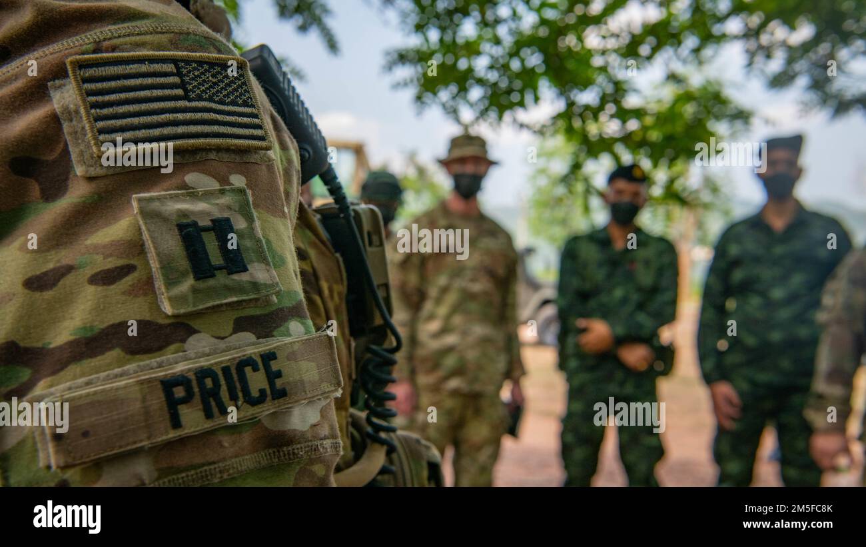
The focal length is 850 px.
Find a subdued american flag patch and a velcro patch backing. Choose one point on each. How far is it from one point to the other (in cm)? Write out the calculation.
Subdued american flag patch: pixel (169, 100), depth ≈ 36.3 cm
Velcro patch backing: pixel (185, 396), depth ≈ 33.5 cm
Gap in the image plane ≈ 12.3 cm
Depth gap = 36.3 − 33.5 = 2.8 cm
Distance = √(gap in the image plane² + depth gap²) = √(12.3² + 2.8²) = 12.6 cm
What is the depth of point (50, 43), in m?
0.364
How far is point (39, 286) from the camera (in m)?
0.336
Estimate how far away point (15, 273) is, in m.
0.337
